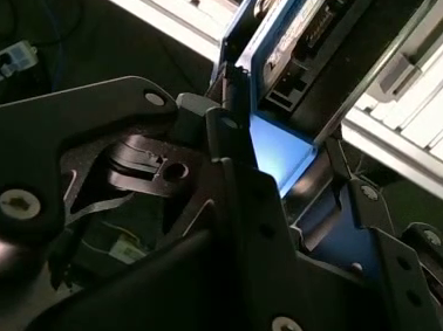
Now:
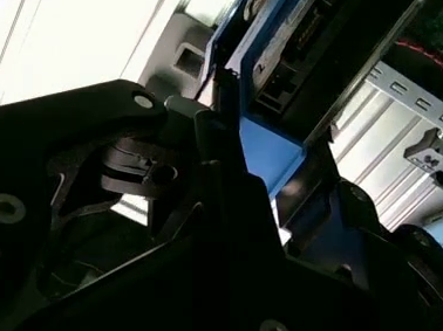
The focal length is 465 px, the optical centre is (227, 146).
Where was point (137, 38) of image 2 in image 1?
out of view
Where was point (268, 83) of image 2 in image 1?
moved
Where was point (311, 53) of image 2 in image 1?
moved
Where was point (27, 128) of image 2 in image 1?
on the gripper
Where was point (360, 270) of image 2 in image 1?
on the gripper
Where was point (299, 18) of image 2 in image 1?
moved
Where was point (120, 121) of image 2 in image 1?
on the gripper
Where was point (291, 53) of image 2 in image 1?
moved
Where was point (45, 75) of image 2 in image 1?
out of view
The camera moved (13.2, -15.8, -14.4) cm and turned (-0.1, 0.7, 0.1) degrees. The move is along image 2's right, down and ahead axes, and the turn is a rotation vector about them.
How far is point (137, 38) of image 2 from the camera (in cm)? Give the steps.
In image 1: out of view, so can't triangulate
Depth by eye ≈ 47.0 cm
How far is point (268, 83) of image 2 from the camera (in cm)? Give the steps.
In image 1: it moved, so can't triangulate
Depth by eye ≈ 13.2 cm
